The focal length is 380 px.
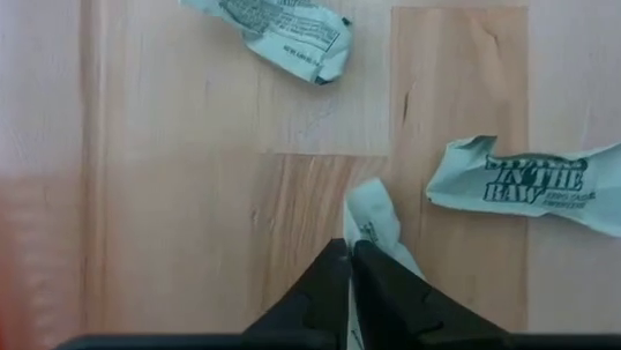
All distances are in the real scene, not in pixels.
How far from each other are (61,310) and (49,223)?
1.14 inches

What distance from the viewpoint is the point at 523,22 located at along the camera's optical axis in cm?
11.8

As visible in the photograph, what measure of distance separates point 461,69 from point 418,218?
0.161 feet

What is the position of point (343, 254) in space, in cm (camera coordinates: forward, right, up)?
(9.4, 0.8, -2.0)

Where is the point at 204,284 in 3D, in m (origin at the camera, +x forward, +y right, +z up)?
(0.119, -0.034, -0.035)

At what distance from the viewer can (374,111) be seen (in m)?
0.119

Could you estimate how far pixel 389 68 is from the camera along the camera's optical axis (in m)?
0.120

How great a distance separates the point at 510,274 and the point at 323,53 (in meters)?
0.088

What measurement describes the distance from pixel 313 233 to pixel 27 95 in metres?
0.107

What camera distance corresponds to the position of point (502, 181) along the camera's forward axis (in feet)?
0.357

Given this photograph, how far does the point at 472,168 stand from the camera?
10.7cm

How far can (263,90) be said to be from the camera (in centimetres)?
12.2

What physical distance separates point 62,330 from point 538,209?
156 mm

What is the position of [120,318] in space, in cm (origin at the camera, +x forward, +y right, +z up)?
(12.0, -6.2, -4.7)

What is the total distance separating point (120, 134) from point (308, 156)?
0.063 metres

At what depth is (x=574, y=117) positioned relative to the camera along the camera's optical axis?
115 millimetres

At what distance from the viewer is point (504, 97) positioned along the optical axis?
11.7cm

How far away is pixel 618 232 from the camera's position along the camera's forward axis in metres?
0.111
